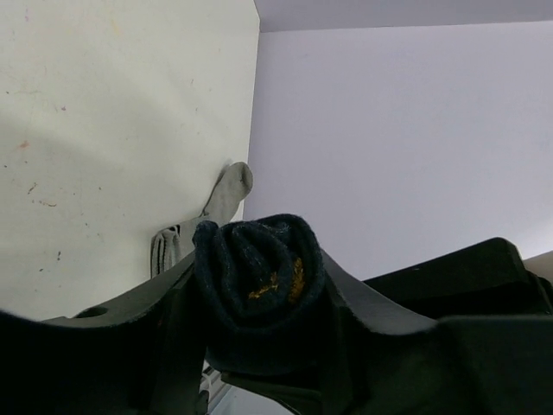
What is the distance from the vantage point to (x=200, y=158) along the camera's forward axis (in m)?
0.471

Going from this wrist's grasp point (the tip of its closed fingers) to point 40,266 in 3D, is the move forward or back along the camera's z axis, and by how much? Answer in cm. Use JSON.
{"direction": "forward", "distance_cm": 7.3}

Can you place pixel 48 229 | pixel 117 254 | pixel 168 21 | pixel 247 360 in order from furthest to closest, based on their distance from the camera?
pixel 168 21 > pixel 117 254 > pixel 48 229 > pixel 247 360

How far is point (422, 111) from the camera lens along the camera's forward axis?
0.691 metres

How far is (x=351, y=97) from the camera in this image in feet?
2.376

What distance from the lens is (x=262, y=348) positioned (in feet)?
0.310

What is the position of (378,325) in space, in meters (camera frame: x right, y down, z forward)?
(0.019, 0.022, 0.063)

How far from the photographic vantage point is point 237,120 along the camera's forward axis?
24.44 inches

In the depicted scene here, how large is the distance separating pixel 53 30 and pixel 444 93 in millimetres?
689

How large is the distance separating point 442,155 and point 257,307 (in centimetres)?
68.6

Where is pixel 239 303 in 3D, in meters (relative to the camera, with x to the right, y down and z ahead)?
(-0.010, 0.026, 0.094)

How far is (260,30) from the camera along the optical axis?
777 mm

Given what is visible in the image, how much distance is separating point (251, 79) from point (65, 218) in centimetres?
54.9

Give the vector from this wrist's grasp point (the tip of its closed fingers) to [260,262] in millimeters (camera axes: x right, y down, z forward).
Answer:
(2, -2, -49)

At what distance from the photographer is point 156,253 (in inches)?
14.12

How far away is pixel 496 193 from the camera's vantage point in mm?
645

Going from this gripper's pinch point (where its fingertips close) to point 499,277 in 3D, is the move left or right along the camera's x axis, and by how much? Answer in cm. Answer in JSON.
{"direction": "right", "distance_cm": 9.2}

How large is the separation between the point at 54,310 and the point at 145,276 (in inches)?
4.61

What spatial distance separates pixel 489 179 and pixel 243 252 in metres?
0.698

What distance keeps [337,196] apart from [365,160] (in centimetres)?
9.6

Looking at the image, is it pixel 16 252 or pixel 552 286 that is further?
pixel 16 252

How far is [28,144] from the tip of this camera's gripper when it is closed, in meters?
0.171

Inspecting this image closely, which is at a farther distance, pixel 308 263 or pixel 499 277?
pixel 499 277

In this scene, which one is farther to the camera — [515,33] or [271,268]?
[515,33]

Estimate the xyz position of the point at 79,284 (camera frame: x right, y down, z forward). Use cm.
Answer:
(-15.1, 5.7, 25.9)

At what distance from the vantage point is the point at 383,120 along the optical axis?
0.704 m

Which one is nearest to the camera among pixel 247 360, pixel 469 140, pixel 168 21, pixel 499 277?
pixel 247 360
